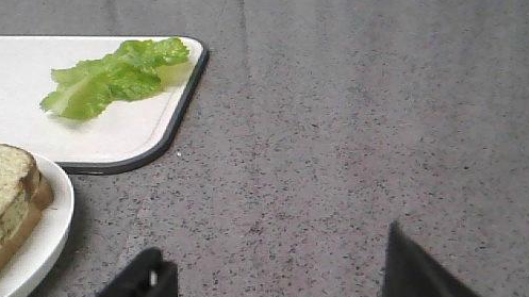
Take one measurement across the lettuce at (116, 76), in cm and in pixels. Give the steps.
Real span ≈ 14.4 cm
Edges: (41, 104), (188, 50)
Span in the image = √((188 − 41)² + (104 − 50)²) = 157 px
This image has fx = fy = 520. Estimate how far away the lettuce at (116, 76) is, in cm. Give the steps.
Depth = focal length × real span ÷ span in the image = 520 × 14.4 ÷ 157 = 47.7 cm
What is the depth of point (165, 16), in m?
0.67
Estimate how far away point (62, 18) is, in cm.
67.5
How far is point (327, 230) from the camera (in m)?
0.34
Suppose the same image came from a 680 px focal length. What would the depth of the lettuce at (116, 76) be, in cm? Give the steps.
Depth = focal length × real span ÷ span in the image = 680 × 14.4 ÷ 157 = 62.4 cm
